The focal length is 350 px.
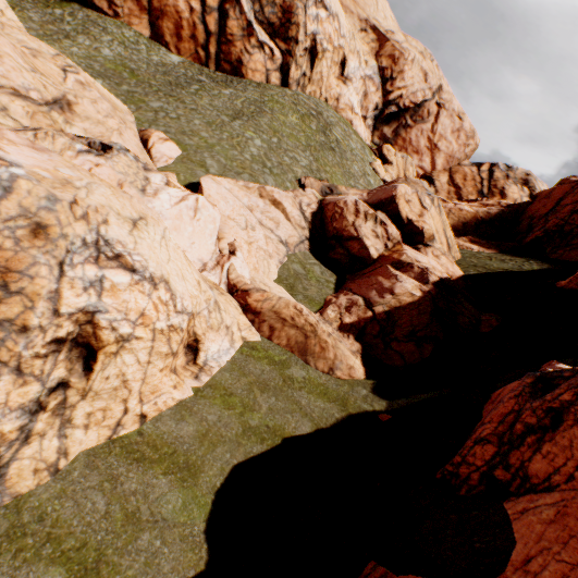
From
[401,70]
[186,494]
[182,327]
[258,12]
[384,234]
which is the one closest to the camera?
[186,494]

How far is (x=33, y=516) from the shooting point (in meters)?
8.50

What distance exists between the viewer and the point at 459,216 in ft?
136

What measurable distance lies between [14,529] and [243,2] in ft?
157

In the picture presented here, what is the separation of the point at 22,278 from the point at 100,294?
1660 millimetres

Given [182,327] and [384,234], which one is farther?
[384,234]

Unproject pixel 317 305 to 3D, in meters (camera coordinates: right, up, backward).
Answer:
(1.68, -0.99, -20.45)

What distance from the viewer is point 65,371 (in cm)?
899

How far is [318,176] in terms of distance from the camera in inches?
1359

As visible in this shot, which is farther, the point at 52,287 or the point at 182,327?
the point at 182,327

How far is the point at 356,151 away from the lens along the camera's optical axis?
1813 inches

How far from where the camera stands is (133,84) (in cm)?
3124

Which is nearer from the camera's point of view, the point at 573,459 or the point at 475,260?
the point at 573,459

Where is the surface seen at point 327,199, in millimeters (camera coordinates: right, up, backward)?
(2990, 6900, -27346)

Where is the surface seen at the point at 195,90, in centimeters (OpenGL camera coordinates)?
(-906, 1918, -3473)

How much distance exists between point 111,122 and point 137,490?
20.9 m

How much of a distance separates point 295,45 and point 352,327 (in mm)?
39550

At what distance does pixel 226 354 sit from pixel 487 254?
101 feet

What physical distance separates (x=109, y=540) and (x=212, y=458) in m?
3.31

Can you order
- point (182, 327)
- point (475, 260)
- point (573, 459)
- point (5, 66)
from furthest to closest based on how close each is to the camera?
point (475, 260), point (5, 66), point (182, 327), point (573, 459)

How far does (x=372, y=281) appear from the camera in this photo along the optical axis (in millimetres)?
21675

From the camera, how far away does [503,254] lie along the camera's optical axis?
34867 mm

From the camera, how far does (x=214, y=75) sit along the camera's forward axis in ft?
132
